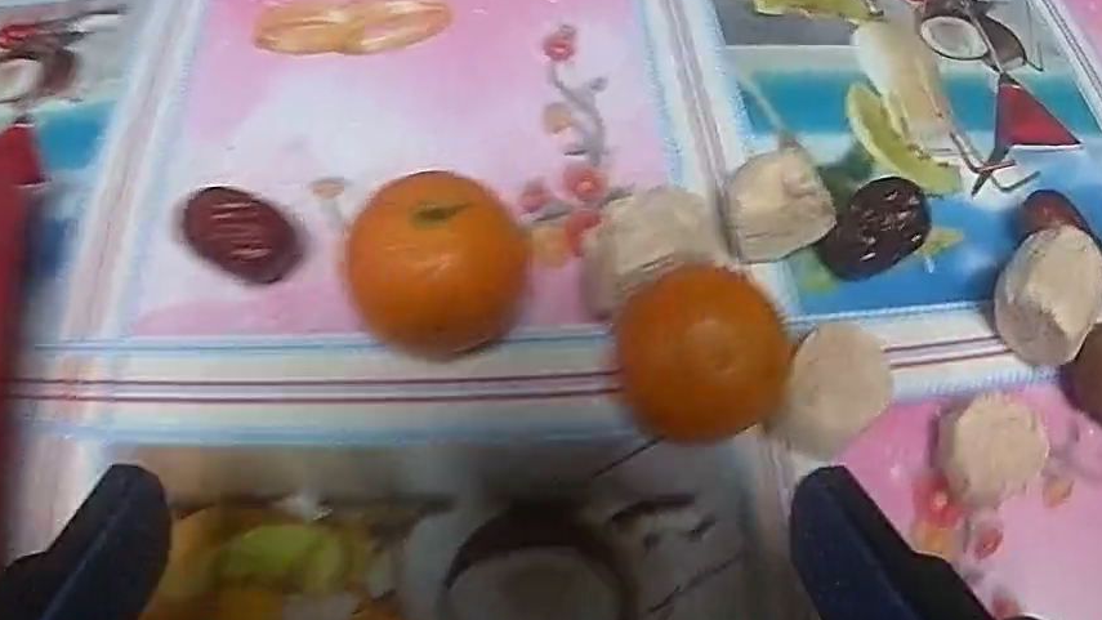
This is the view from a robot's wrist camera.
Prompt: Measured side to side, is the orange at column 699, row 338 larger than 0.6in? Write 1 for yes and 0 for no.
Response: 1

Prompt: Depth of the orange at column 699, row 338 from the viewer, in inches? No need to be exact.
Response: 5

